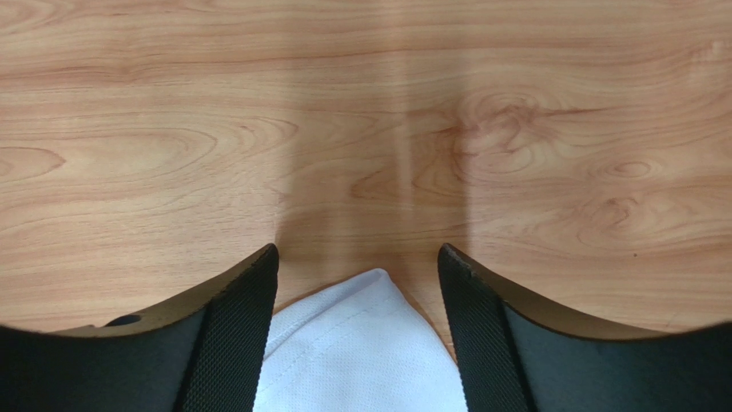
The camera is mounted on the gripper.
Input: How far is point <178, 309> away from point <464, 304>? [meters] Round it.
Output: Estimated: 0.08 meters.
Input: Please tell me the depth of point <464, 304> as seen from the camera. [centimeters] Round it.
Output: It's about 11 centimeters away.
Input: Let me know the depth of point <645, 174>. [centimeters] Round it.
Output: Maybe 14 centimeters.
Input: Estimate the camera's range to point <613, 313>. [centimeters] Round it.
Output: Looks like 16 centimeters.
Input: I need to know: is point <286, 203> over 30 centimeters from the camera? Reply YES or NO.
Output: NO
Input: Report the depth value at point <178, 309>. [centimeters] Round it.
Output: It's roughly 8 centimeters from the lens.
